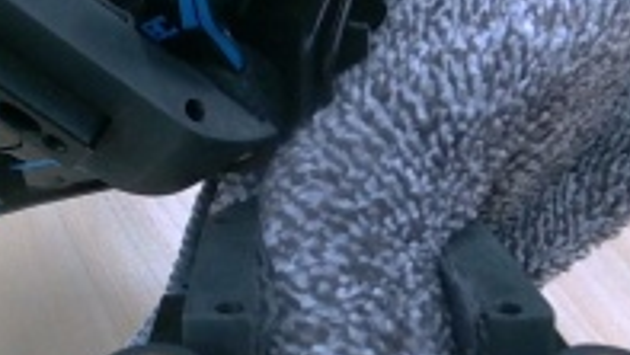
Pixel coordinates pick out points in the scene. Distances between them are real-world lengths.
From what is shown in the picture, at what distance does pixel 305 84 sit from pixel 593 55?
4.0cm

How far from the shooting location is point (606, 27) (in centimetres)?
9.9

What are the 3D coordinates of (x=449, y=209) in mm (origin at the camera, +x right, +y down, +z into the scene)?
(18, 4, 93)

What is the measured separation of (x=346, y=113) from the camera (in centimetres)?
9.1

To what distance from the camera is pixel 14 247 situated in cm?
23.5

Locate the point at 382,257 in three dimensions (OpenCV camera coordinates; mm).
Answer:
(8, 10, 86)

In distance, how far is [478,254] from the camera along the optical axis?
89mm

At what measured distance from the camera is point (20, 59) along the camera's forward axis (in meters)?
0.082

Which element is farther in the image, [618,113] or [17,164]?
[17,164]

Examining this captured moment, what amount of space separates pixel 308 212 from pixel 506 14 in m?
0.037

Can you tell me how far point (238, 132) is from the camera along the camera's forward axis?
8.9 cm

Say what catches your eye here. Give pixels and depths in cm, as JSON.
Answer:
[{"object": "grey terry sock", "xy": [545, 75], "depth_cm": 9.4}]

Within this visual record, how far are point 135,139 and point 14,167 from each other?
0.063 m

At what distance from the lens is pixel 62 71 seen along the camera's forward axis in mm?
82

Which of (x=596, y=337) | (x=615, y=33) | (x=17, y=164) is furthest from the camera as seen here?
(x=596, y=337)

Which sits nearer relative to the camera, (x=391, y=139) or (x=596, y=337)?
(x=391, y=139)

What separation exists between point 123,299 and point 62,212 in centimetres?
4.4

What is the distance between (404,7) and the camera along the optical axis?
94 mm
